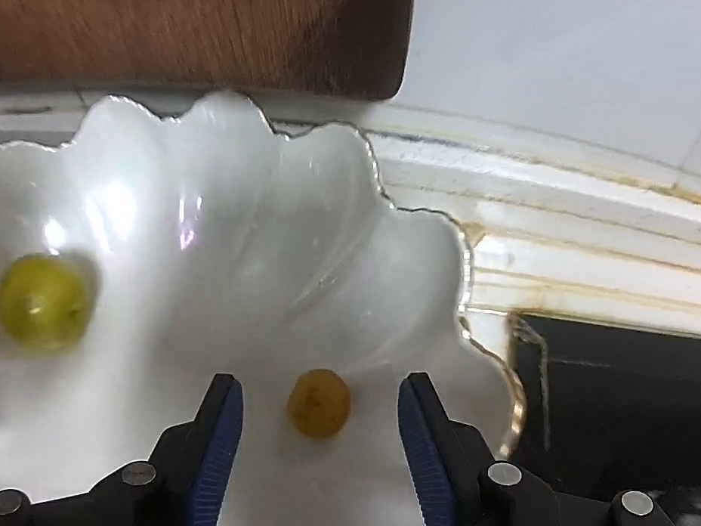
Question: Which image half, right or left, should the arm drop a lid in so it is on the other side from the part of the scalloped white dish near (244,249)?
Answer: Right.

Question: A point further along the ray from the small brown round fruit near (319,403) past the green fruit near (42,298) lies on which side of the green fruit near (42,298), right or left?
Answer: Left.

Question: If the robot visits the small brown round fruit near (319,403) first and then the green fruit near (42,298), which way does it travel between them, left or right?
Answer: Left.

